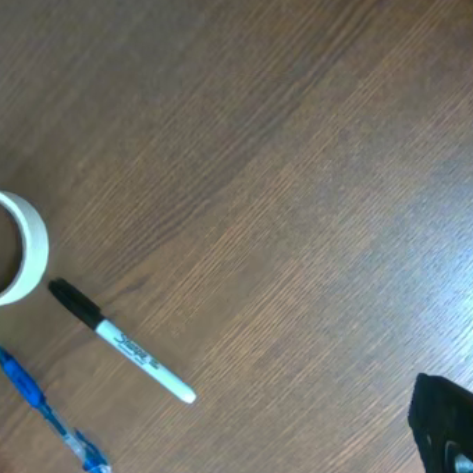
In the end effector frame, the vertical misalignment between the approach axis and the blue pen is 223 millimeters down.
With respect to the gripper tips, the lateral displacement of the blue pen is 83 millimeters left.
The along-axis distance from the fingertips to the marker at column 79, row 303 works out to 211 millimeters.
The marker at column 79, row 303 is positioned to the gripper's left.
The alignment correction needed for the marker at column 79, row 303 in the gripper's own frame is 91 millimeters left and 118 millimeters down.
